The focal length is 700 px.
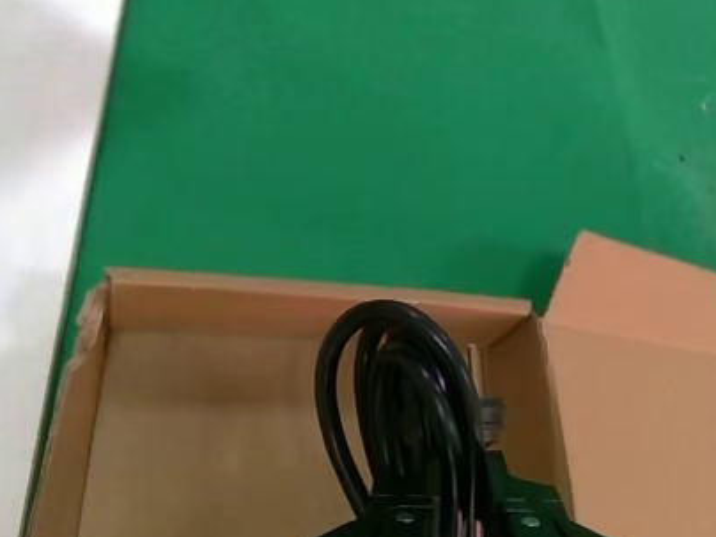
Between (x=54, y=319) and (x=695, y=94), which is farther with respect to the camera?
(x=695, y=94)

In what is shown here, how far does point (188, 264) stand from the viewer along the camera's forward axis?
0.318 meters

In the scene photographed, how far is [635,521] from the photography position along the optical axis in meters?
0.288

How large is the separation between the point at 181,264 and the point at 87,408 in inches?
3.01

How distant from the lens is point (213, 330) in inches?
11.81

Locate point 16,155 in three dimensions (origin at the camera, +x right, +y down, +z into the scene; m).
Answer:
(-0.148, -0.050, 0.313)

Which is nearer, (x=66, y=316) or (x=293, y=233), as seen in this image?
(x=66, y=316)

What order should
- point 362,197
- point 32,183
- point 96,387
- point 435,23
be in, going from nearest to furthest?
point 96,387 < point 32,183 < point 362,197 < point 435,23

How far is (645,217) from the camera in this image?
406 mm

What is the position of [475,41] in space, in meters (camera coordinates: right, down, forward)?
(0.073, -0.141, 0.419)

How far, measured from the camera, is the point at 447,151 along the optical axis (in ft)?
1.254

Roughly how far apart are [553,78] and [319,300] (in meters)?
0.242

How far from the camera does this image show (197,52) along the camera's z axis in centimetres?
36.1

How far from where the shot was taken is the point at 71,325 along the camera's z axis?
11.56 inches

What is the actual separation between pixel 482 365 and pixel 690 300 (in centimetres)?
12.3

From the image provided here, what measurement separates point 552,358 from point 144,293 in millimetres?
167

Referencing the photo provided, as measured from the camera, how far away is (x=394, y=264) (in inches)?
13.69
